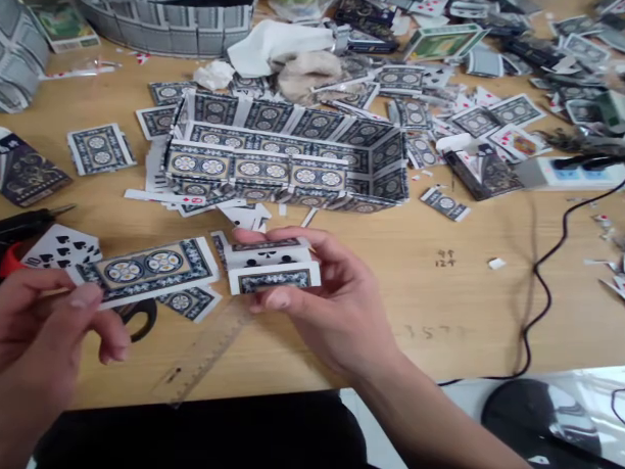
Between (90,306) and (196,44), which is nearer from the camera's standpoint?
(90,306)

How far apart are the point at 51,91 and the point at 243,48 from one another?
0.814ft

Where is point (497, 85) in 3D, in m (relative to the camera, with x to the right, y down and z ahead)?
(0.281, -0.308, 0.527)

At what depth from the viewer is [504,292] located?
425 millimetres

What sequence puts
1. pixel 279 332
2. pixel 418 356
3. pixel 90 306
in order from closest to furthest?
pixel 90 306, pixel 279 332, pixel 418 356

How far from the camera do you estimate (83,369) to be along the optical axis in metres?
0.269

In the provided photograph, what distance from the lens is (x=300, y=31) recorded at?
383mm

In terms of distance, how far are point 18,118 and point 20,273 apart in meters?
0.282

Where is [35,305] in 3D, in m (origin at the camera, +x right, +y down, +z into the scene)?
(-0.173, 0.060, 0.180)

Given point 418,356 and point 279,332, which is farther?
point 418,356

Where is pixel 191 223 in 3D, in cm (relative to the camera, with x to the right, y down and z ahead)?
(-13.0, -1.5, 32.5)

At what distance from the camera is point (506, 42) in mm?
549

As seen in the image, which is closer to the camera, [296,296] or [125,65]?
[296,296]

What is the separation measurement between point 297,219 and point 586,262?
0.374m

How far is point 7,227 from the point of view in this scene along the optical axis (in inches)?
9.62

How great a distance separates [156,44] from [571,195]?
0.612 meters

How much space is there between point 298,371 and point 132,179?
1.009ft

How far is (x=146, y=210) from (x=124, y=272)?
156 mm

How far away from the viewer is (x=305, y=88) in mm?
393

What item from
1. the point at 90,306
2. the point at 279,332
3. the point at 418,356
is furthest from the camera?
the point at 418,356

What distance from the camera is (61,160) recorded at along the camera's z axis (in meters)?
0.292

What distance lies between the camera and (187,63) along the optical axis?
1.233 ft

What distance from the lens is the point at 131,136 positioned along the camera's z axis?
1.057 ft
